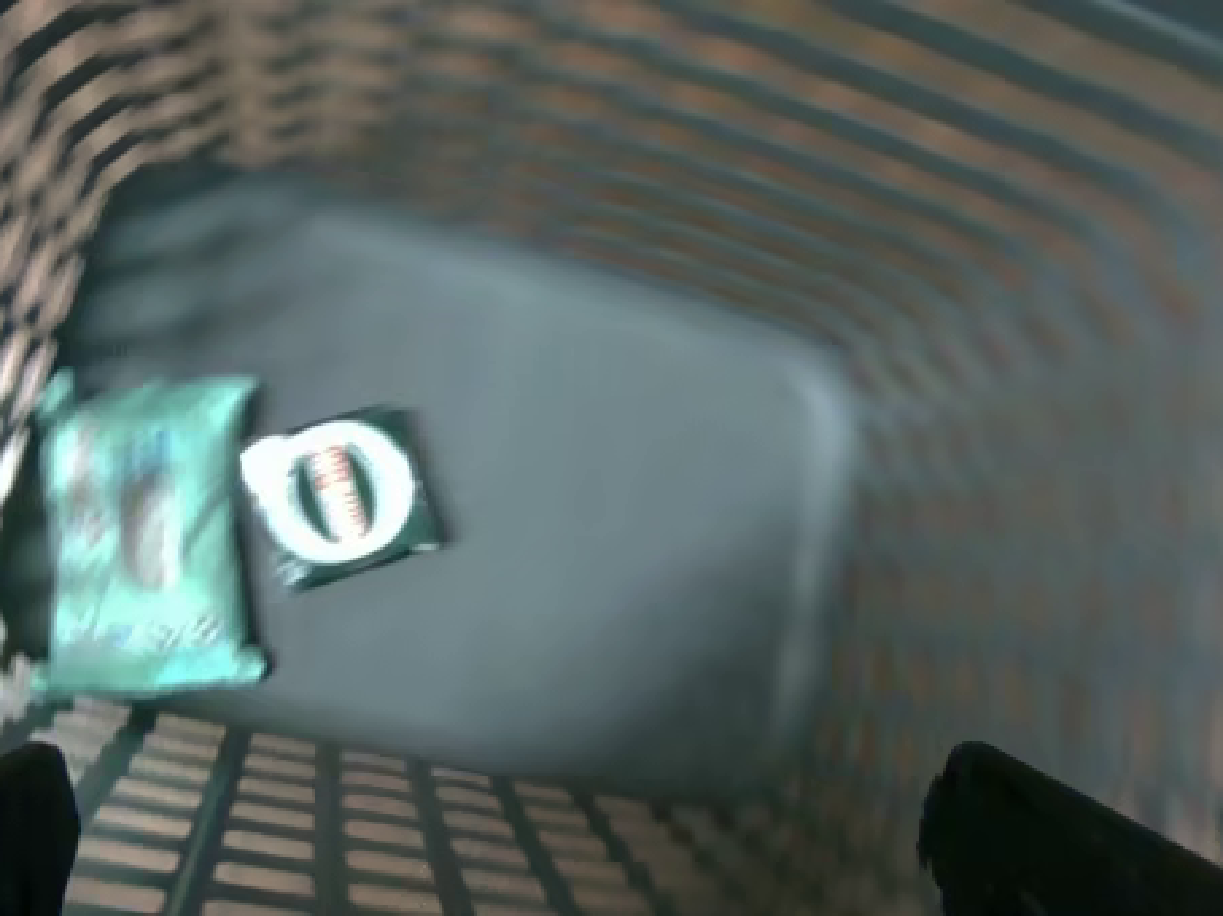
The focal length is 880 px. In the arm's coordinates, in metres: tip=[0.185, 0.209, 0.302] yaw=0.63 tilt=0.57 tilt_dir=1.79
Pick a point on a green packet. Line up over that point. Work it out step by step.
Green packet: at (138, 456)
Where the gripper would land: (322, 605)
Gap right in the picture ≈ -0.072 m
Gap up in the picture ≈ 0.059 m
Picture right, in the arm's axes = (cos(yaw), sin(yaw)) = (cos(0.63), sin(0.63)) = (0.808, 0.589)
Picture up, in the arm's axes = (-sin(yaw), cos(yaw)) = (-0.589, 0.808)
Move = gap right * picture right + gap up * picture up = -0.072 * (0.808, 0.589) + 0.059 * (-0.589, 0.808) = (-0.093, 0.005) m
Goal = tip + move = (0.185, 0.209) + (-0.093, 0.005) = (0.092, 0.214) m
Length of the move = sqrt((-0.093)^2 + 0.005^2) = 0.093 m
Lined up already (within 0.02 m)? 0.093 >= 0.02, so no
